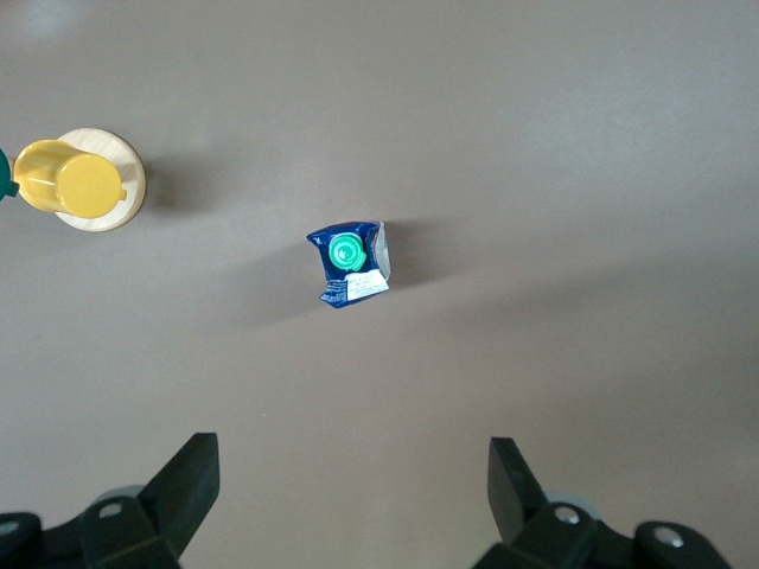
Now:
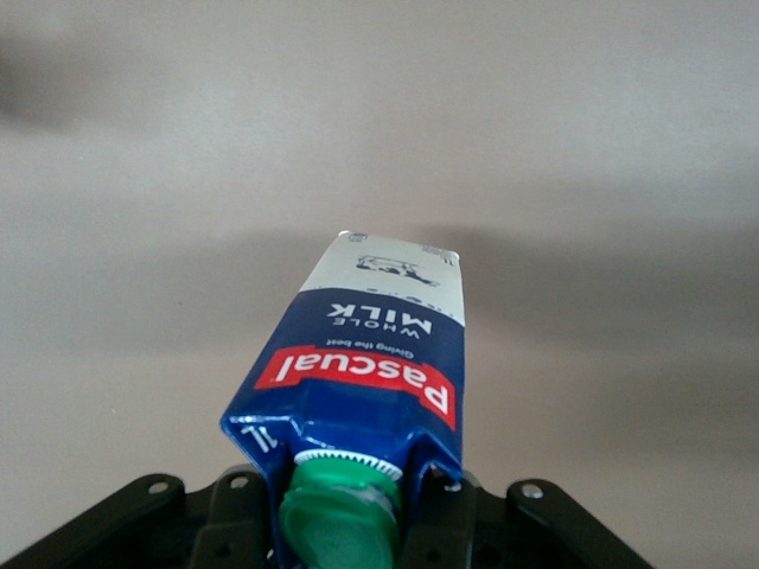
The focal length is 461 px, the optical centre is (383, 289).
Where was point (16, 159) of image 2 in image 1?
[179, 239]
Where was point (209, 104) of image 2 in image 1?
[310, 172]
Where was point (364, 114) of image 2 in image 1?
[414, 156]
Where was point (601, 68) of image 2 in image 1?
[558, 95]
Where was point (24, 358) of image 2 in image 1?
[193, 388]
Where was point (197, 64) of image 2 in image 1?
[298, 148]
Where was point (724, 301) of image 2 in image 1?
[682, 225]
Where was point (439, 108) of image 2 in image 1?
[462, 142]
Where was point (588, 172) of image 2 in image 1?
[568, 161]
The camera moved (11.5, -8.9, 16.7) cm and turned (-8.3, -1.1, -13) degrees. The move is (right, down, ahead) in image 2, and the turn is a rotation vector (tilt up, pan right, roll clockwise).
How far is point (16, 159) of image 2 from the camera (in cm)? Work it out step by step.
In image 1: (179, 239)
Lens distortion: small
With the camera's turn undone = (179, 239) rotated by (8.3, 1.1, 13) degrees = (207, 126)
Disparity in x = 207 - 16 = 191 px
Pixels from centre = 207 - 383 = -176 px
Depth = (focal length · move right - pixels from centre · move ahead) / disparity = (461 · 11.5 - (-176) · 16.7) / 191 = (5301.5 - (-2939.2)) / 191 = 8240.7 / 191 = 43.1 cm
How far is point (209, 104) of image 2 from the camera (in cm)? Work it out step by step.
In image 1: (310, 172)
Lens distortion: small
With the camera's turn undone = (310, 172) rotated by (8.3, 1.1, 13) degrees = (353, 85)
Disparity in x = 353 - 209 = 144 px
Pixels from centre = 353 - 383 = -30 px
Depth = (focal length · move right - pixels from centre · move ahead) / disparity = (461 · 11.5 - (-30) · 16.7) / 144 = (5301.5 - (-501)) / 144 = 5802.5 / 144 = 40.3 cm
